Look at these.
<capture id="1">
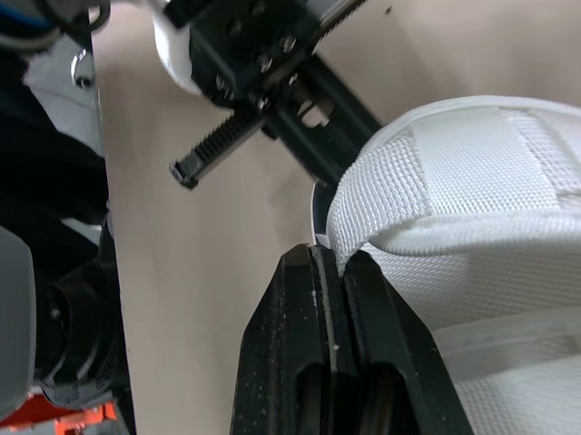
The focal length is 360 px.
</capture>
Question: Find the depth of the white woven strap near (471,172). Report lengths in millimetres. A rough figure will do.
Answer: About 79 millimeters

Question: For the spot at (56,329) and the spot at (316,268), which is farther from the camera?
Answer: The spot at (56,329)

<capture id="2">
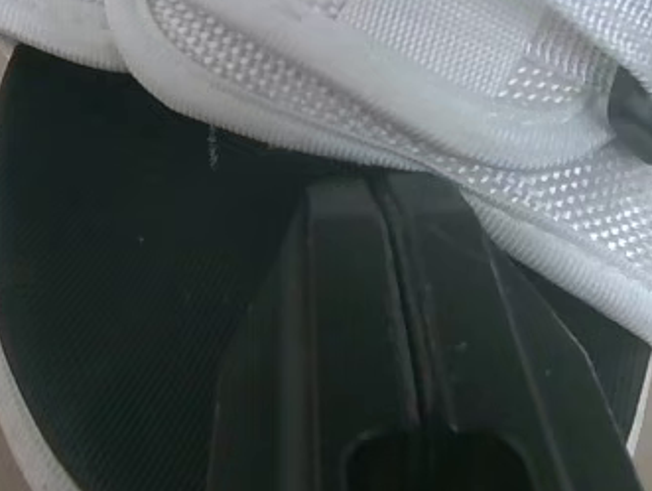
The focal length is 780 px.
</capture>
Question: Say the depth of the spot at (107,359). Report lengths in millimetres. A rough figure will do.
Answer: About 89 millimeters

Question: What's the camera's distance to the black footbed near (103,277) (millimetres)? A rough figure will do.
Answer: About 92 millimeters

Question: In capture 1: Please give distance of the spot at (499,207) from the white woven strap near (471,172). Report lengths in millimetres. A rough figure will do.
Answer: About 10 millimeters

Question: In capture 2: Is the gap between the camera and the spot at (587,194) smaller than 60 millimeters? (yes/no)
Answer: No

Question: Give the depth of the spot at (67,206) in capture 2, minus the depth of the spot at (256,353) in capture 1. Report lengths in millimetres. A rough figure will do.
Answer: 34 millimeters

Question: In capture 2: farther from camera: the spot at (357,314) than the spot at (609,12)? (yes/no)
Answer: No

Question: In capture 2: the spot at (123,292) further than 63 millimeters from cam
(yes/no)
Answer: Yes

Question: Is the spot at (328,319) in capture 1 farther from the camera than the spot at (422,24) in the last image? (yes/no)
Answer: No

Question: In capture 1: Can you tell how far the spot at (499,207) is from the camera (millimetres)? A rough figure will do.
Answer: About 76 millimeters

